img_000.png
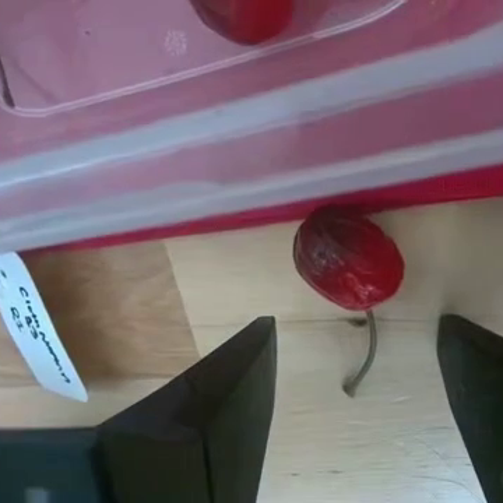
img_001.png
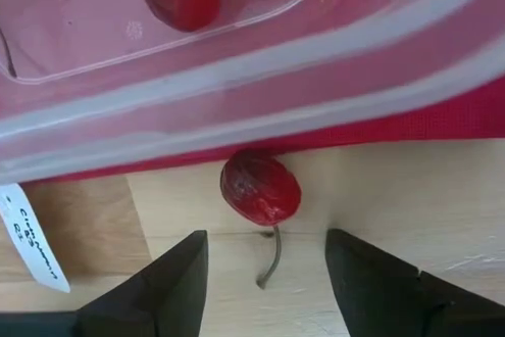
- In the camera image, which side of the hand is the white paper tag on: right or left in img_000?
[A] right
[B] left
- [B]
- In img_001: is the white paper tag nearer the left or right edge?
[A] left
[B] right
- [A]
